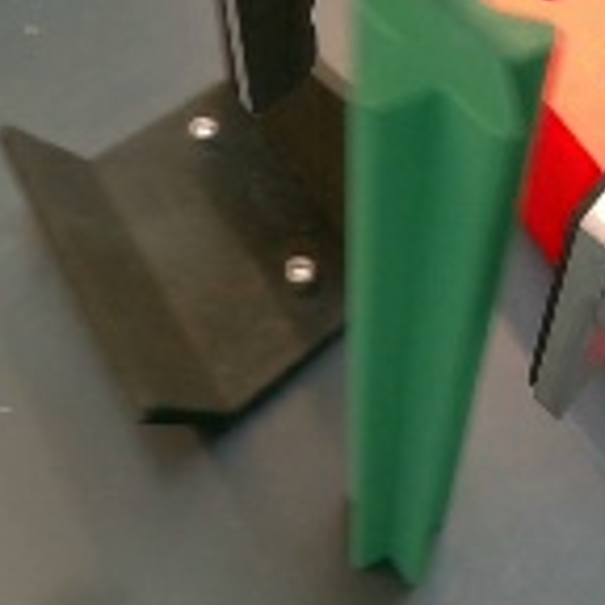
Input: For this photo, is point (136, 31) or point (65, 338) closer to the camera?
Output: Point (65, 338).
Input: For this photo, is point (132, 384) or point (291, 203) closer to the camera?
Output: Point (132, 384).
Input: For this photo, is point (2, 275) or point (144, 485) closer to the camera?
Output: Point (144, 485).
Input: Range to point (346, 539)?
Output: 22.2 centimeters.
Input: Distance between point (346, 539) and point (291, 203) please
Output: 11.2 centimeters.
